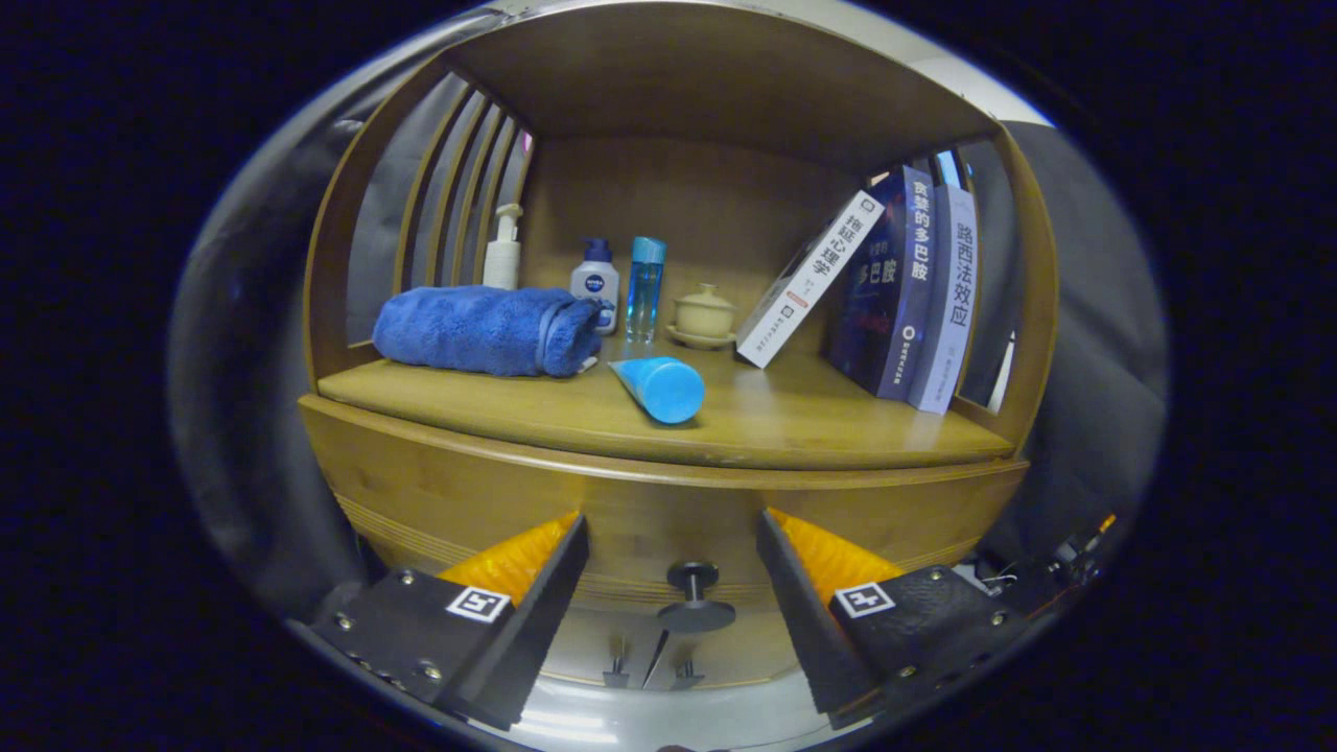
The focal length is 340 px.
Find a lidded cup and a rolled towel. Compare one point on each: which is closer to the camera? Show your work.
Lidded cup: pixel (703, 313), depth ≈ 36.9 cm
Rolled towel: pixel (476, 330), depth ≈ 18.8 cm
Comparison: 18.8 < 36.9
Answer: rolled towel
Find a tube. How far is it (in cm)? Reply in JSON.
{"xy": [657, 384], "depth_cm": 15.4}
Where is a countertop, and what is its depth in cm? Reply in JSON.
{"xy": [793, 418], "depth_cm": 20.0}
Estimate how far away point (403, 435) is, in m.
0.124
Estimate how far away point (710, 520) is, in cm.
14.0
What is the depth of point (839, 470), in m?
0.155
